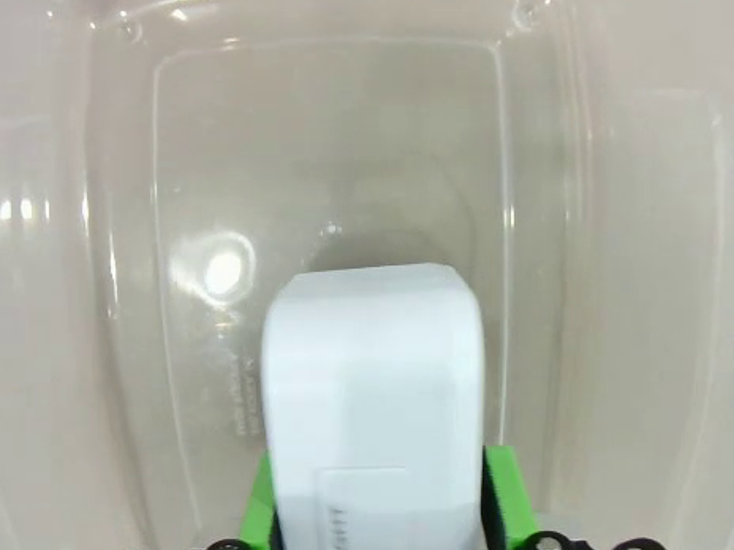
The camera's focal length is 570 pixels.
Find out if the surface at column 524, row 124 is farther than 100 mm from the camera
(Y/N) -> Y
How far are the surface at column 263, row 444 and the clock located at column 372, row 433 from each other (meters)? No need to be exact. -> Just about 0.10 m.
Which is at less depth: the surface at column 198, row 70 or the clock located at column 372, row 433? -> The clock located at column 372, row 433 is nearer.
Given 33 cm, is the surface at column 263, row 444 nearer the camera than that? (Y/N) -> Y
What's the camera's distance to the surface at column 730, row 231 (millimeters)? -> I'd estimate 119 mm.
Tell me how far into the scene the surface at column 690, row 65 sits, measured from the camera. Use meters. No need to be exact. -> Roughly 0.12 m.
